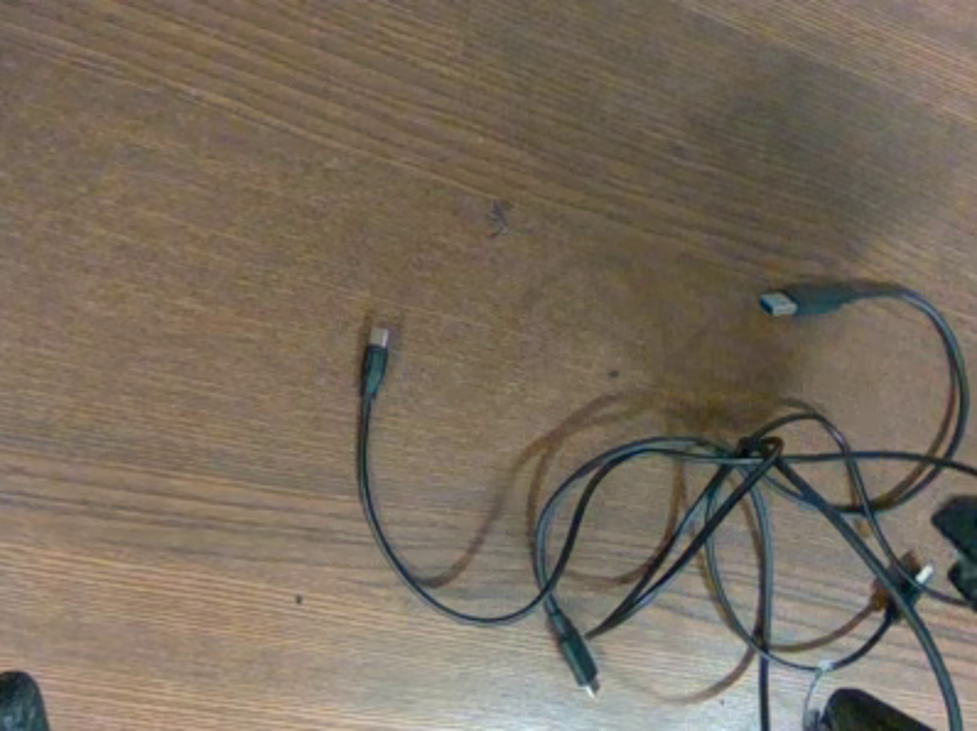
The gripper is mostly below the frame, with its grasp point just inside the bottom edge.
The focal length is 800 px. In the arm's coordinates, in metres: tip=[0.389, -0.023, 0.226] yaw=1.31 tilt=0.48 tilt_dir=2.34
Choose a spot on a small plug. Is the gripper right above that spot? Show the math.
Small plug: at (570, 639)
Where the gripper would land: (295, 494)
Gap right in the image ≈ 0.122 m
Gap up in the image ≈ -0.068 m
Image right, in the arm's axes = (cos(yaw), sin(yaw)) = (cos(1.31), sin(1.31)) = (0.258, 0.966)
Image up, in the arm's axes = (-sin(yaw), cos(yaw)) = (-0.966, 0.258)
Move = gap right · image right + gap up · image up = 0.122 · (0.258, 0.966) + (-0.068) · (-0.966, 0.258) = (0.097, 0.100) m
New position = tip + move = (0.389, -0.023) + (0.097, 0.100) = (0.486, 0.077) m
Length of the move = √(0.097² + 0.100²) = 0.139 m
Lined up (within 0.02 m)? 0.139 ≥ 0.02, so no
